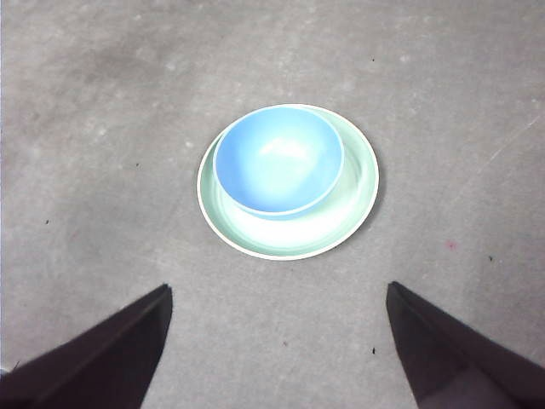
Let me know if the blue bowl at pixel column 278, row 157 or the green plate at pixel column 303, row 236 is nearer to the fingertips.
green plate
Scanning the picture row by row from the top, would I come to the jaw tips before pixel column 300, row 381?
yes
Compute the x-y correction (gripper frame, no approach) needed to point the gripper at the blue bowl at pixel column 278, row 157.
1 mm to the left, 44 mm down
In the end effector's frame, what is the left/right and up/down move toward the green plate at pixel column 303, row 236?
26 mm to the right, 109 mm down
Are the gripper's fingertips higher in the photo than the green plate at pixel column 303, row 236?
no
